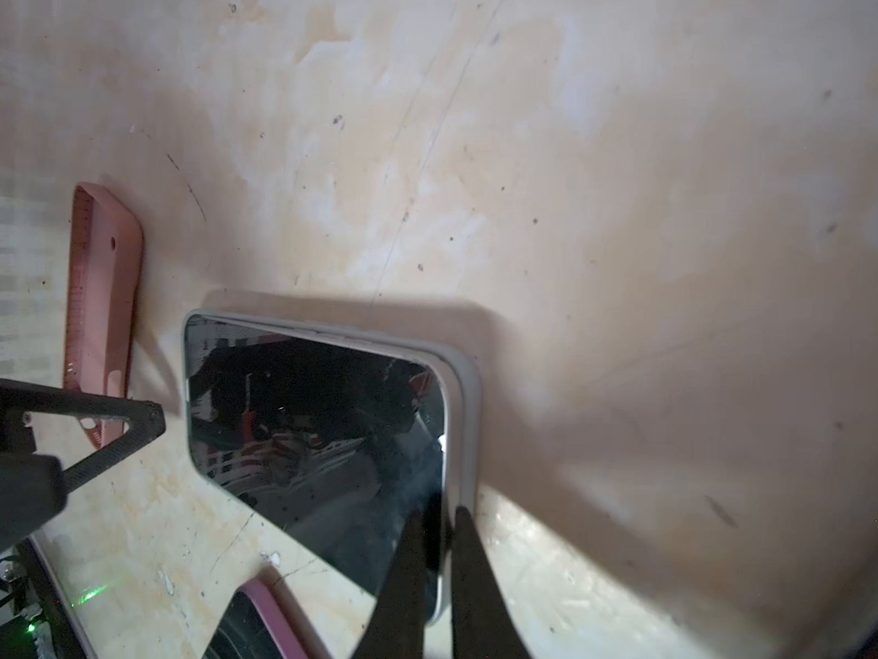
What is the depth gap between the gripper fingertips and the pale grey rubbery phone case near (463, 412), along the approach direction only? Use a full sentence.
Along where the gripper points, the separation between its tips and the pale grey rubbery phone case near (463, 412) is 1.9 centimeters.
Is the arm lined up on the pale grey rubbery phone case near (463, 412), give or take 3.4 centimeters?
yes
